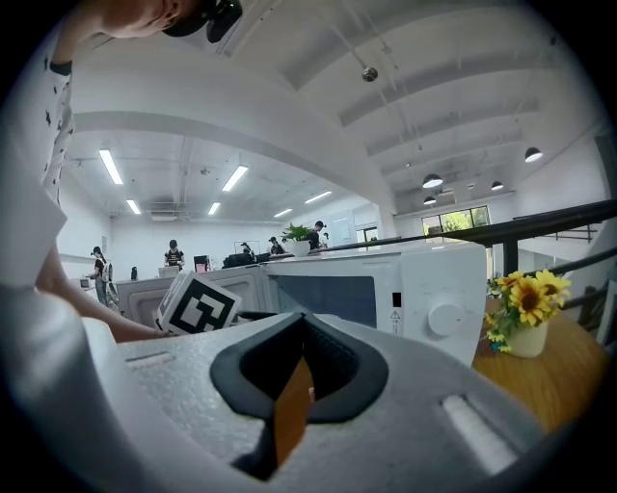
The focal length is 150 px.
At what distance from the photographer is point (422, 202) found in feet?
14.471

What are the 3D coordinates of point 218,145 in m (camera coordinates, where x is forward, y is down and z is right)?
(2.498, -2.138, -1.917)

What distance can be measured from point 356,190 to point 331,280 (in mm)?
2895

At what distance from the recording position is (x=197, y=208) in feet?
15.261

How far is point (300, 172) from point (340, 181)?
2.179 meters

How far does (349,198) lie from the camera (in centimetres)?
485.4

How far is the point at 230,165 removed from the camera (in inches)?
127.86

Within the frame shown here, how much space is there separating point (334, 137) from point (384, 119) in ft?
4.656

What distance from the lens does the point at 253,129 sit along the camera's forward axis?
3.875 ft

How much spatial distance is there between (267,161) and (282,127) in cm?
219.0

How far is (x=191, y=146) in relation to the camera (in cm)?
212.9

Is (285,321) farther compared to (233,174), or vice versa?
(233,174)

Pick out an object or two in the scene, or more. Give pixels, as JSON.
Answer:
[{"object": "control panel", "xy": [439, 313]}]

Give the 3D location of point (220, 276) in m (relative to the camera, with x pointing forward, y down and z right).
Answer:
(0.309, 0.076, -0.204)

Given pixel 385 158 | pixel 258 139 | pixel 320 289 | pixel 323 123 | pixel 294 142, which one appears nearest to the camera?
pixel 320 289

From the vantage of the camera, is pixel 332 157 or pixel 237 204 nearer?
pixel 332 157

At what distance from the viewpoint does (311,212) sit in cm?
550.2

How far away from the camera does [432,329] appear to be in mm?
123
